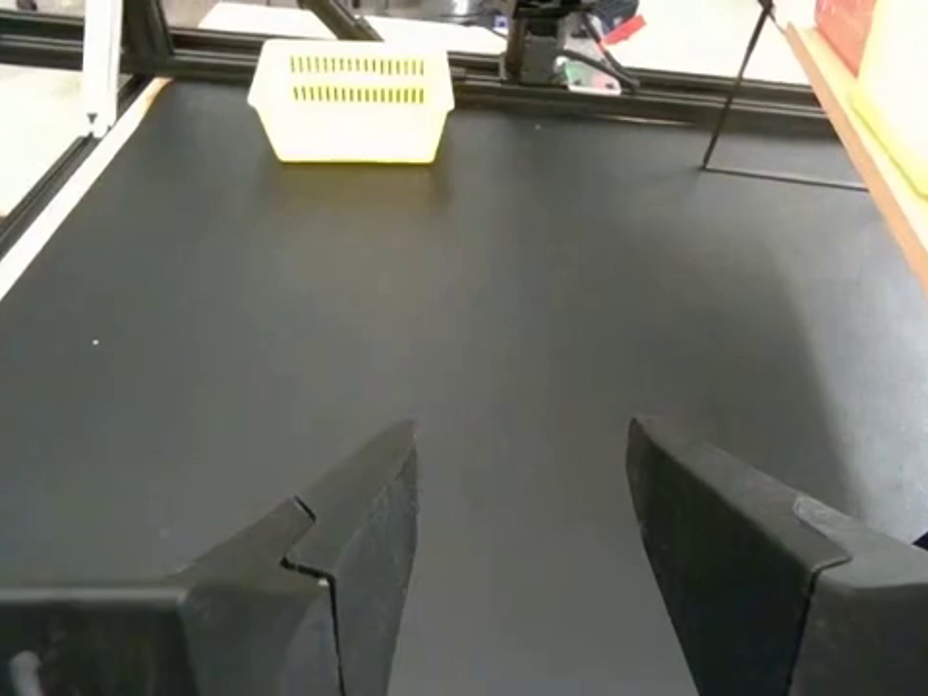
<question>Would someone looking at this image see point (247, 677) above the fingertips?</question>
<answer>no</answer>
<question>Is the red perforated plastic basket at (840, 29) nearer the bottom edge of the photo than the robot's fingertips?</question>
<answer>no</answer>
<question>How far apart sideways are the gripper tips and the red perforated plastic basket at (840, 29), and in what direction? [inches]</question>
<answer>right by 8.2</answer>
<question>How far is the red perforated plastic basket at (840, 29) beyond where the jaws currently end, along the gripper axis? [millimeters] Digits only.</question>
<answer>334</answer>
